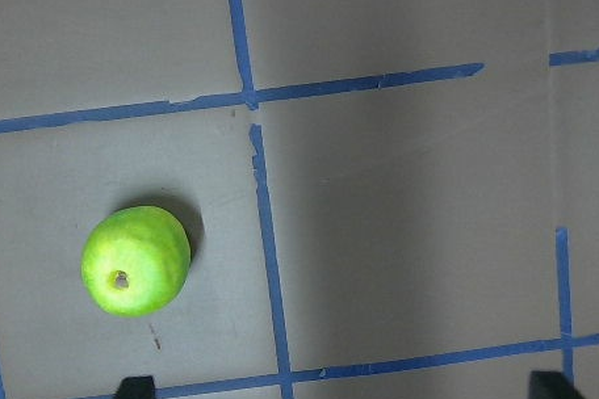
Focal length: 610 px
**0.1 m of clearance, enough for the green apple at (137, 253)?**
Yes.

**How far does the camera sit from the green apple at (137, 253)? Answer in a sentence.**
I'd say 0.430 m.

